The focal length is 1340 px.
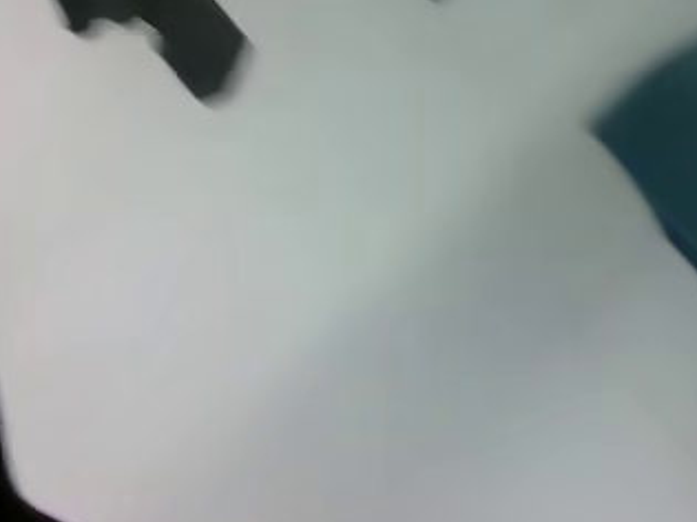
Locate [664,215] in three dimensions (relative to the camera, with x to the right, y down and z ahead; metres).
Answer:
(0.089, -0.013, 0.371)

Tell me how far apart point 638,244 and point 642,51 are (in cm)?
7.2

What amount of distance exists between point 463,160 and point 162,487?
5.58 inches

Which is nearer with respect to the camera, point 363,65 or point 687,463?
point 687,463

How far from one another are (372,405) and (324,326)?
0.041 m

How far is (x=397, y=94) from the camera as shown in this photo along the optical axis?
1.550 ft

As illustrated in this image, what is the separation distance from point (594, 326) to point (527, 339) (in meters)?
0.021

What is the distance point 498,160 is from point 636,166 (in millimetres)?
53

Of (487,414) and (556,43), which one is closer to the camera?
(487,414)

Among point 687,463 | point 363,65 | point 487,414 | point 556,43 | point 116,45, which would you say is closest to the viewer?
point 687,463

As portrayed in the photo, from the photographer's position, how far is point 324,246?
0.454m

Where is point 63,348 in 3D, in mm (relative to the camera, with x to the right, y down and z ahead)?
(-105, 32, 512)

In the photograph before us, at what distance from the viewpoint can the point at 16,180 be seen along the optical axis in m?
0.597

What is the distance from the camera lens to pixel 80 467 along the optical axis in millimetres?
470

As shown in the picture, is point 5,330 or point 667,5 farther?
point 5,330

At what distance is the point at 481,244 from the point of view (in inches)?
16.14

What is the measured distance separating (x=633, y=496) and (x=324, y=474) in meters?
0.103

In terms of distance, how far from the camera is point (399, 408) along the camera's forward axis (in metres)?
0.397

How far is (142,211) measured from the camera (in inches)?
20.80

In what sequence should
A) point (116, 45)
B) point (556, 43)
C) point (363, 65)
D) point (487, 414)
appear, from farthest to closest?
point (116, 45) → point (363, 65) → point (556, 43) → point (487, 414)

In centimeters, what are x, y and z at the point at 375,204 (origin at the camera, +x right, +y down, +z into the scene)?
(0.9, -1.9, 45.0)

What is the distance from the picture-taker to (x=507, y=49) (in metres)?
0.448

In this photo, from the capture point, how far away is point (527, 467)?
35.8 centimetres
